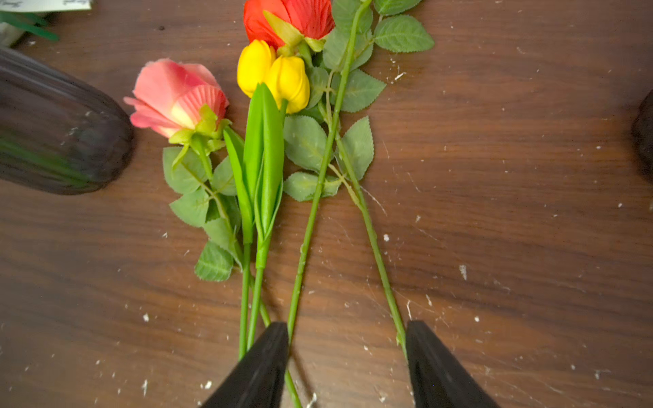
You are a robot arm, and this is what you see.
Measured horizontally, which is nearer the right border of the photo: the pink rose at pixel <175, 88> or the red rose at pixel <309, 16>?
the red rose
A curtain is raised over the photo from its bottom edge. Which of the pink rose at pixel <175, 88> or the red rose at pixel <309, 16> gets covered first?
the pink rose
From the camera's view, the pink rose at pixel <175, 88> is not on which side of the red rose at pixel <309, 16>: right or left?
right
